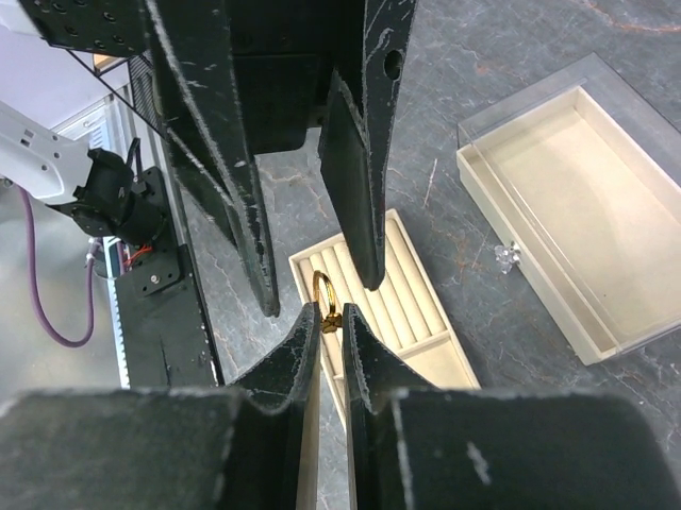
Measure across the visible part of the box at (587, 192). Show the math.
Real span ~ 23.5 cm
Endpoints: (534, 85), (659, 335)
Apparent span = sqrt((659 - 534)**2 + (335 - 85)**2) = 280 px
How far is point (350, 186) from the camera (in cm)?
17.1
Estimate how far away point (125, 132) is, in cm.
67.9
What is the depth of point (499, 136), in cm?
40.8
